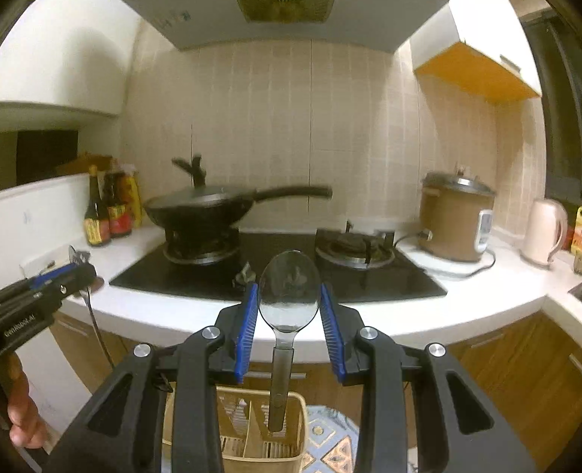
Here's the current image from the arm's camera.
Quick one: depth of the surface at (125, 134)?
=> About 74.3 cm.
Depth estimate for the surface at (411, 52), please.
=> Looks like 64.7 cm.
depth of the surface at (219, 50)
=> 65.8 cm from the camera.
Depth reading at the surface at (261, 119)?
=> Maybe 75.6 cm.
Give me the direct distance from the surface at (219, 50) to the surface at (411, 52).
=> Looks like 79.0 cm.
